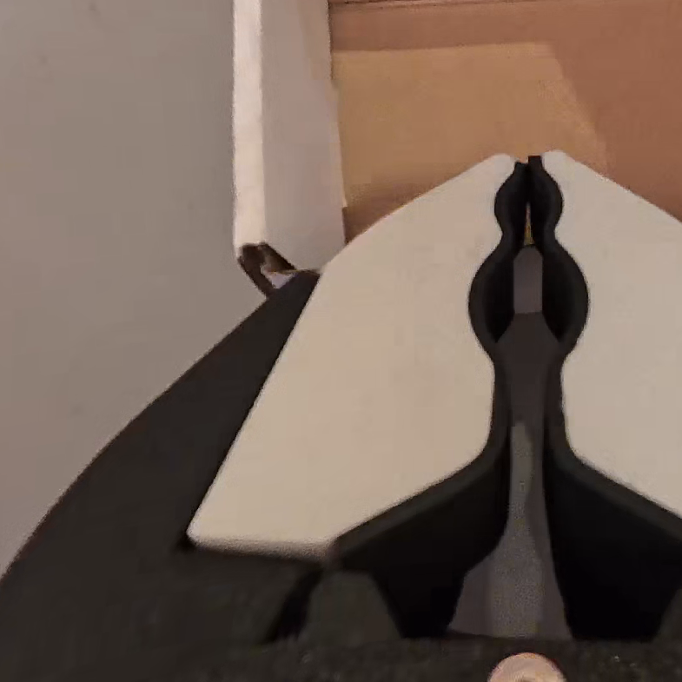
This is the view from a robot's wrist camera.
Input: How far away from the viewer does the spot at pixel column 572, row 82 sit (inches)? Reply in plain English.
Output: The spot at pixel column 572, row 82 appears at a camera distance of 7.3 in.
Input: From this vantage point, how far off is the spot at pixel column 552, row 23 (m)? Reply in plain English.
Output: The spot at pixel column 552, row 23 is at a depth of 0.191 m.
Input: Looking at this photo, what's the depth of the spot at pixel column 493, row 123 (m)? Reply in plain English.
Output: Relative to the camera, the spot at pixel column 493, row 123 sits at a depth of 0.185 m.
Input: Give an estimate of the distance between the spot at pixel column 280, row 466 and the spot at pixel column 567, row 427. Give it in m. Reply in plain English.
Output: distance from the spot at pixel column 280, row 466 to the spot at pixel column 567, row 427 is roughly 0.029 m
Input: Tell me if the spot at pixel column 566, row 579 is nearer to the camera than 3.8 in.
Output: No.
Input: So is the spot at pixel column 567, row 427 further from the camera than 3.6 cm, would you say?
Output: Yes.
